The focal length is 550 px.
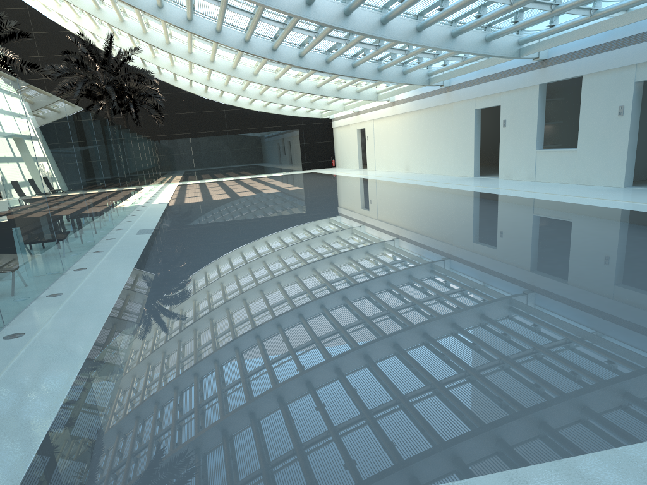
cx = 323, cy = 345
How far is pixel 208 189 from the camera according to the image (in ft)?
87.1

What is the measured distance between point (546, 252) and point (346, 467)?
18.0 ft

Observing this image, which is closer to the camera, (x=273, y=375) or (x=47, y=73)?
(x=273, y=375)

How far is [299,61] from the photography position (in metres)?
19.1

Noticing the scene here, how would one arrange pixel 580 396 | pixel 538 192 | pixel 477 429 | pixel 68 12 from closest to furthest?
pixel 477 429 < pixel 580 396 < pixel 538 192 < pixel 68 12

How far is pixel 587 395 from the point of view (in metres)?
3.29

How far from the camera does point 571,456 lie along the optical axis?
8.82 ft

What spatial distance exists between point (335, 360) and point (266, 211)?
11278mm

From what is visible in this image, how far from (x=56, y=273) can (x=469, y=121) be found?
16302 mm

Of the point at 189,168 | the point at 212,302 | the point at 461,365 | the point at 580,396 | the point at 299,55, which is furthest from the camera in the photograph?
the point at 189,168

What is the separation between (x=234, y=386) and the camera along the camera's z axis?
3.84m

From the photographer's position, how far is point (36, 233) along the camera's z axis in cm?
718

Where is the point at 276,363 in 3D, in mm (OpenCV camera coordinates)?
(-357, 140, 4181)

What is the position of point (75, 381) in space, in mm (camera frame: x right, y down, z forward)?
(-1878, 274, 4171)

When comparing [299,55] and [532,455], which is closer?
[532,455]

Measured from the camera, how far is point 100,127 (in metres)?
13.7

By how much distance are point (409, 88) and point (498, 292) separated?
763 inches

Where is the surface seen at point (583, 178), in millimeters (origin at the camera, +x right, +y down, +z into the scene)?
(6716, -4304, 14229)

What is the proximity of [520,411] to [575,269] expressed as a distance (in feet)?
12.0

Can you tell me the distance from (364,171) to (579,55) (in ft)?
56.5

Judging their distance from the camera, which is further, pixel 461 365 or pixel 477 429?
pixel 461 365

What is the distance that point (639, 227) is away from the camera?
27.2 feet

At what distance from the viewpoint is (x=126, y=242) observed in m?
11.1
